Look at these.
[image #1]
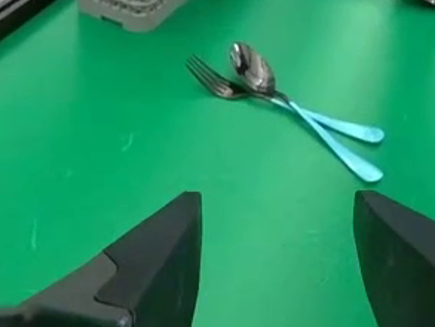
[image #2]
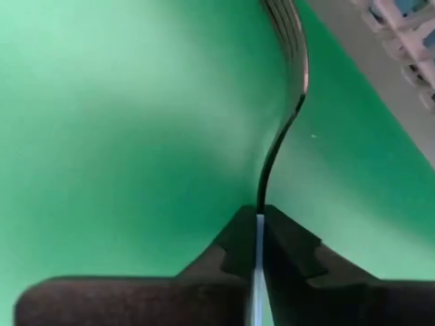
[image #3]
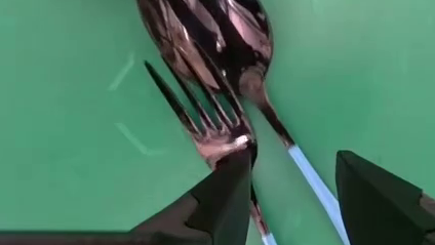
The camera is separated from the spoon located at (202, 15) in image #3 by 0.121 m.
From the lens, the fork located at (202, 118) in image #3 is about 0.141 m away.
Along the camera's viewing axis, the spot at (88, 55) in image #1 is 0.429 m out.
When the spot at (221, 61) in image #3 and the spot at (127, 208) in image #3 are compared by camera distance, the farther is the spot at (127, 208) in image #3.
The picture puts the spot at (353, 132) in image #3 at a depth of 0.142 m.
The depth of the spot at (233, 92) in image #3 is 0.135 m.
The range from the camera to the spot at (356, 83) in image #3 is 0.136 m.
